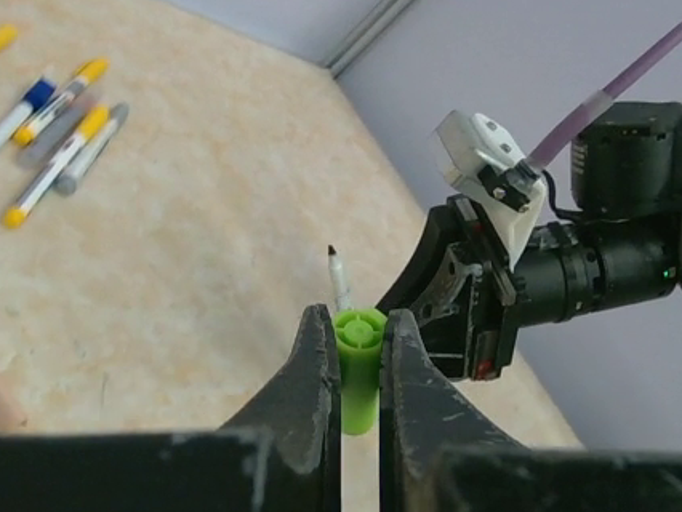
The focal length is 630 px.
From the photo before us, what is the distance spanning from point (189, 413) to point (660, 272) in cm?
28.4

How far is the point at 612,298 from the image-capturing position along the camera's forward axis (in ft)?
1.18

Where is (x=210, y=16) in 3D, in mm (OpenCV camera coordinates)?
(-164, -301, 783)

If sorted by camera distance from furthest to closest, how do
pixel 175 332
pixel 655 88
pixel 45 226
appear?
1. pixel 655 88
2. pixel 175 332
3. pixel 45 226

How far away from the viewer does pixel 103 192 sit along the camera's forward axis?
0.42 meters

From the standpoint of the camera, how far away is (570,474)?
0.03 meters

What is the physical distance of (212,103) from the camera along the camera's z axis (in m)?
0.62

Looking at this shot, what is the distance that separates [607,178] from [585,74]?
54.3cm

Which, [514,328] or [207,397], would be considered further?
[207,397]

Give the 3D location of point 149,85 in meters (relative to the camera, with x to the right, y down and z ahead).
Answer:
(-0.168, -0.150, 0.551)

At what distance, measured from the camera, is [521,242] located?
1.047 feet

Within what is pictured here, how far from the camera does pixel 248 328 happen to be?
0.45 metres

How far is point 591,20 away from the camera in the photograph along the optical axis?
80.5 cm

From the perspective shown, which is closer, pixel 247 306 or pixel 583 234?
pixel 583 234

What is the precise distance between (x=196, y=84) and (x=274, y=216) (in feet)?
0.54

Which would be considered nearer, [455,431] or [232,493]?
[232,493]

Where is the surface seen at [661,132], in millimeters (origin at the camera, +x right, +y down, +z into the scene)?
(169, -65, 321)

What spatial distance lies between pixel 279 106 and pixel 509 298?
0.49 m

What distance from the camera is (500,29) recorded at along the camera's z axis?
86.9cm

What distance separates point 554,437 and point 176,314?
510 millimetres

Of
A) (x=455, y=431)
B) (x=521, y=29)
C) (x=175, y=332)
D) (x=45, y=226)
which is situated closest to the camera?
(x=455, y=431)

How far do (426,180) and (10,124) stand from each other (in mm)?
626

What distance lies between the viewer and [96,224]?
402 mm
